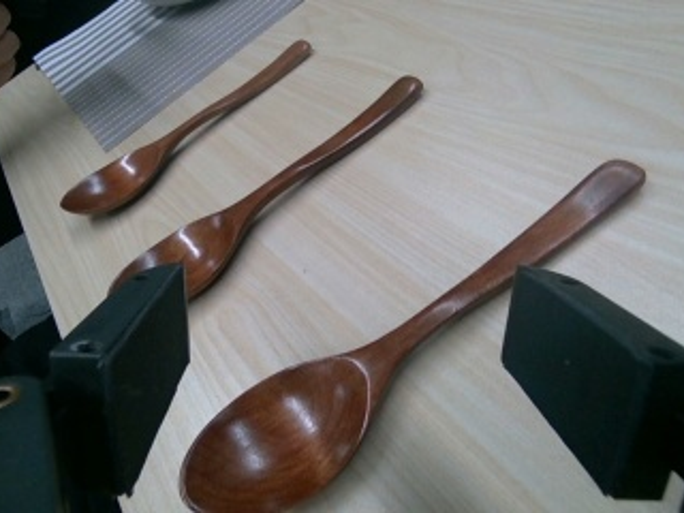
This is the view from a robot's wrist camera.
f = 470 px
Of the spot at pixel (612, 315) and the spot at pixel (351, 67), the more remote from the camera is the spot at pixel (351, 67).
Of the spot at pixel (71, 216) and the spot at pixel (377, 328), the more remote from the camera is the spot at pixel (71, 216).
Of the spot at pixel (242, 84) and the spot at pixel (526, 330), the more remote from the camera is the spot at pixel (242, 84).
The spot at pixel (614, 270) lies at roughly 15.7 cm from the camera.
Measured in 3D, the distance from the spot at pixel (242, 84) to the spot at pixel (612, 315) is 27.4 cm.
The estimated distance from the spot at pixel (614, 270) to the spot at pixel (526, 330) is 8.0 cm.
